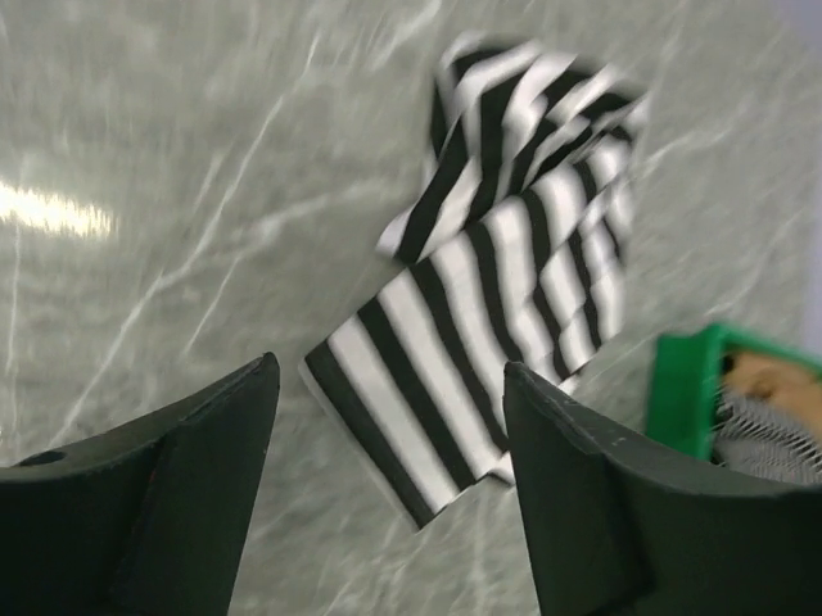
The cloth @ x=509, y=243 is placed, relative to the green tray @ x=686, y=377, to the left in this shot.
Looking at the image, the cloth @ x=509, y=243 is positioned relative to the green tray @ x=686, y=377 in this vertical direction: up.
